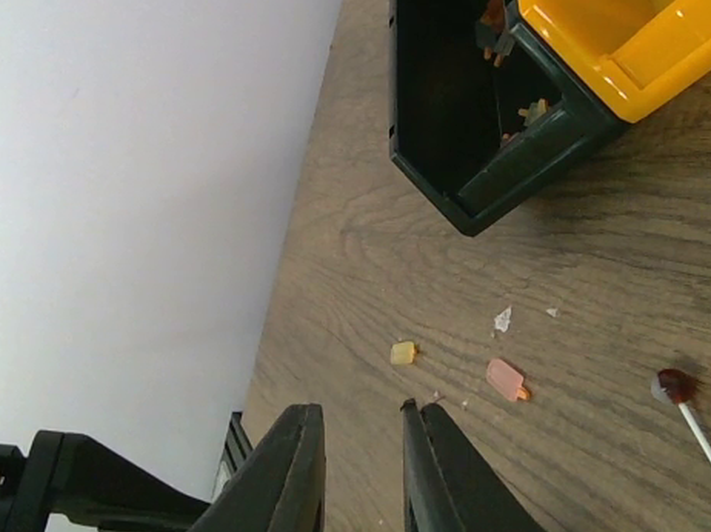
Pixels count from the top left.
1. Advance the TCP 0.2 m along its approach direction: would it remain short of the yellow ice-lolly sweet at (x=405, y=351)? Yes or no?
Yes.
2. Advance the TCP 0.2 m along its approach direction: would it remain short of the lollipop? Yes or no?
No.
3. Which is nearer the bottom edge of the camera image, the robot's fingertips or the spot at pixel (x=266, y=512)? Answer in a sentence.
The spot at pixel (x=266, y=512) is nearer the bottom of the camera image than the robot's fingertips.
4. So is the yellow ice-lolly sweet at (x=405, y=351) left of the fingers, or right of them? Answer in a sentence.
In the photo, the yellow ice-lolly sweet at (x=405, y=351) is found to the right of the gripper.
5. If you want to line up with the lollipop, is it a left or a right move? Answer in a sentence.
To grasp the lollipop, the jaws have to slide right.
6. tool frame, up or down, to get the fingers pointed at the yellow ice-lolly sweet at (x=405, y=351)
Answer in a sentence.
To aim directly at the yellow ice-lolly sweet at (x=405, y=351), the end effector must shift, in its own frame, down.
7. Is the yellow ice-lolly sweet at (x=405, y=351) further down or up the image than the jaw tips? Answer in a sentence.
In the image, the yellow ice-lolly sweet at (x=405, y=351) appears further up.
